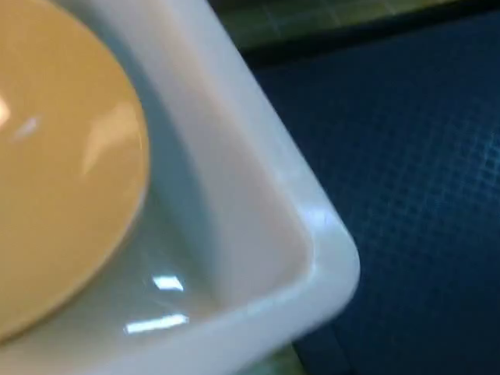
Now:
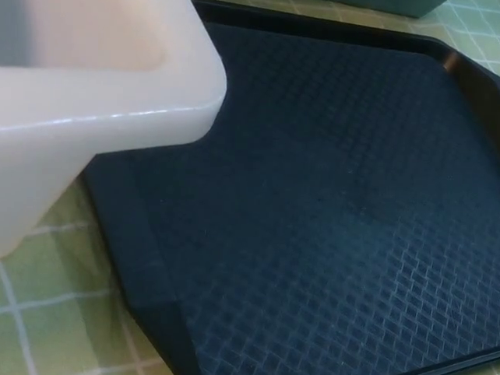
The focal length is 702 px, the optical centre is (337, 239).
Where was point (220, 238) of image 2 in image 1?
[382, 277]
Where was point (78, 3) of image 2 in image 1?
[227, 176]
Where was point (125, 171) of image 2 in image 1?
hidden
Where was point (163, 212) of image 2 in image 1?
hidden
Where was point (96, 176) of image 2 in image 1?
hidden
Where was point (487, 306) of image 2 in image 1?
out of view
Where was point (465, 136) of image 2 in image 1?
out of view
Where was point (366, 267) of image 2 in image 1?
out of view
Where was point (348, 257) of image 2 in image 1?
out of view
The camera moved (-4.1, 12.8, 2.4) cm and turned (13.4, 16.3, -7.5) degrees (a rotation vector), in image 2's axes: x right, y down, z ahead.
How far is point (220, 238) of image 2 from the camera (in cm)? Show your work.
In image 1: (382, 277)
Lens distortion: small
Corrected for the turn = (382, 277) rotated by (-13.4, -16.3, 7.5) degrees = (160, 443)
Parallax in y = 443 − 238 = 205 px
Pixels from centre = 443 − 239 = 204 px
Depth = (focal length × move down − pixels from centre × move ahead) ÷ parallax = (702 × 12.8 − 204 × 2.4) ÷ 205 = (8985.6 − 489.6) ÷ 205 = 8496 ÷ 205 = 41.4 cm
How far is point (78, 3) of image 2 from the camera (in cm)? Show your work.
In image 1: (227, 176)
Lens distortion: small
Corrected for the turn = (227, 176) rotated by (-13.4, -16.3, 7.5) degrees = (4, 314)
Parallax in y = 314 − 3 = 311 px
Pixels from centre = 314 − 239 = 75 px
Depth = (focal length × move down − pixels from centre × move ahead) ÷ parallax = (702 × 12.8 − 75 × 2.4) ÷ 311 = (8985.6 − 180) ÷ 311 = 8805.6 ÷ 311 = 28.3 cm
